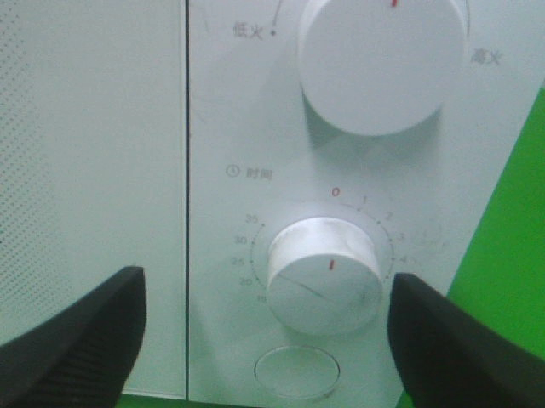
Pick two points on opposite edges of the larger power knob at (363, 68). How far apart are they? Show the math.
Physical size ~ 3.6 cm
Edge pixels: (301, 68), (460, 68)
Size in the image = 460 - 301 = 159 px
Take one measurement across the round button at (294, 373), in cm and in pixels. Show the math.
Physical size ~ 3.5 cm
Edge pixels: (255, 373), (339, 373)
Size in the image = 339 - 255 = 84 px
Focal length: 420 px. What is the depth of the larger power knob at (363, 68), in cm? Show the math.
Distance from the camera = focal length * physical size / size in the image = 420 * 3.6 / 159 = 9.5 cm
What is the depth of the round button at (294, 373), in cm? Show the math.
Distance from the camera = focal length * physical size / size in the image = 420 * 3.5 / 84 = 17.5 cm
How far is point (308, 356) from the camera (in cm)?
17.3
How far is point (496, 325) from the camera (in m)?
0.13
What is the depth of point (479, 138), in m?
0.12
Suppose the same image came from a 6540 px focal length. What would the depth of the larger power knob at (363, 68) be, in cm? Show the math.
Distance from the camera = focal length * physical size / size in the image = 6540 * 3.6 / 159 = 148.1 cm
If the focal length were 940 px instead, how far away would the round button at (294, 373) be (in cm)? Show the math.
Distance from the camera = focal length * physical size / size in the image = 940 * 3.5 / 84 = 39.2 cm
